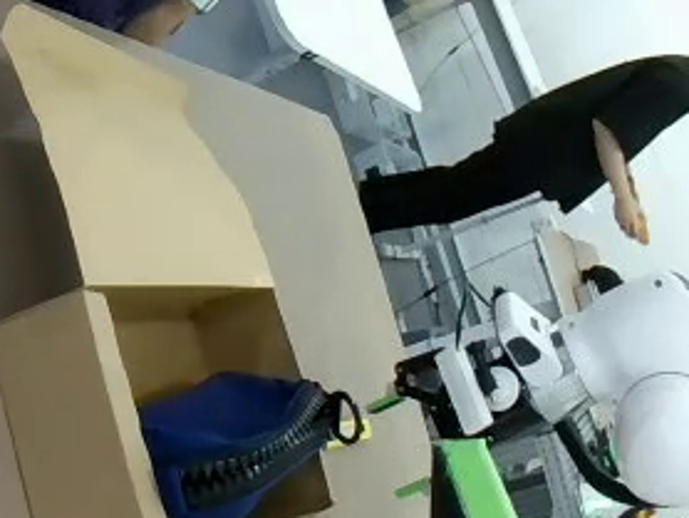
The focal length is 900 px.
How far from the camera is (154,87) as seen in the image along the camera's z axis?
70.0 centimetres

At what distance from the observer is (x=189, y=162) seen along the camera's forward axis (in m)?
0.69

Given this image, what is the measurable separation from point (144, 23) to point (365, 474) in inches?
20.99

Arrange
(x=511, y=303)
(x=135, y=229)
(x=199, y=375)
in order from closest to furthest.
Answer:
(x=135, y=229), (x=199, y=375), (x=511, y=303)

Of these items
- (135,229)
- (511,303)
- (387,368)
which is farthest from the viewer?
(387,368)

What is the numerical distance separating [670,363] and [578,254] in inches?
84.71

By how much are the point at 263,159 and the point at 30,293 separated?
1.427 feet

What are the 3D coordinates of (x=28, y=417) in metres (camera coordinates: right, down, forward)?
(-0.190, 0.098, 0.517)

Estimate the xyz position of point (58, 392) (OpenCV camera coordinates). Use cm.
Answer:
(-16.7, 8.0, 50.8)

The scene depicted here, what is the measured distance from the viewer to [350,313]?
1.06 metres

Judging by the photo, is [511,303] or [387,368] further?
[387,368]

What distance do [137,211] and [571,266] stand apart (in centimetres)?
228.7

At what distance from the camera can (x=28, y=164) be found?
61.9 cm

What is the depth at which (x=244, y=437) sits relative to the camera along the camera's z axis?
53.3cm

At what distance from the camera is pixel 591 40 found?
13.660ft

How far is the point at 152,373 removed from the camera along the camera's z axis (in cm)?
67.7

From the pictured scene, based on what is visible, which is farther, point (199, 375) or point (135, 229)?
point (199, 375)

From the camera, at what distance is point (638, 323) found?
31.12 inches

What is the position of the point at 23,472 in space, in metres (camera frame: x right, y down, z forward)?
(-0.194, 0.134, 0.519)

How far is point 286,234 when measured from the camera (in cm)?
96.6

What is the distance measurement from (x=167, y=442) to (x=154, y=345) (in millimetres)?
199

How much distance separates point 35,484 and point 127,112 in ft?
0.91
